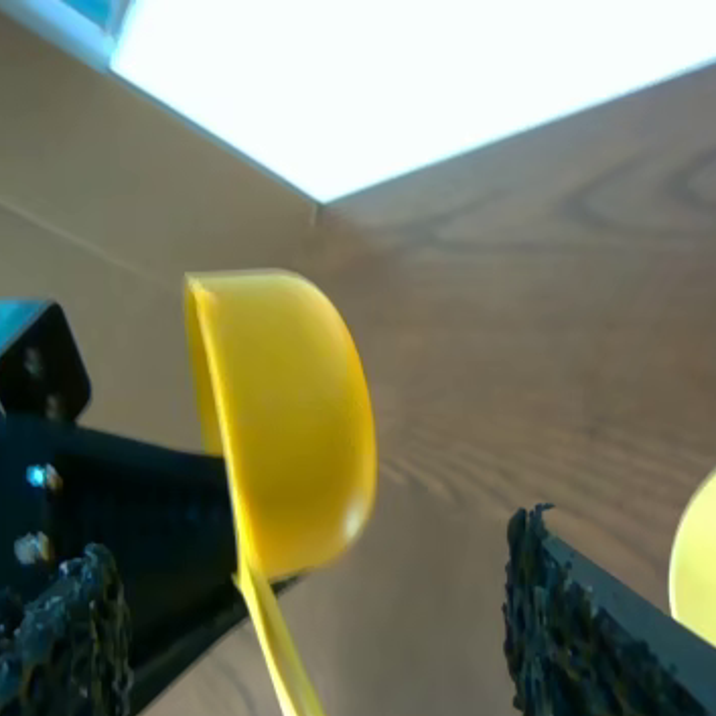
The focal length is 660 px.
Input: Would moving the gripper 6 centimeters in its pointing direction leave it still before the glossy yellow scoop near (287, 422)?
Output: No
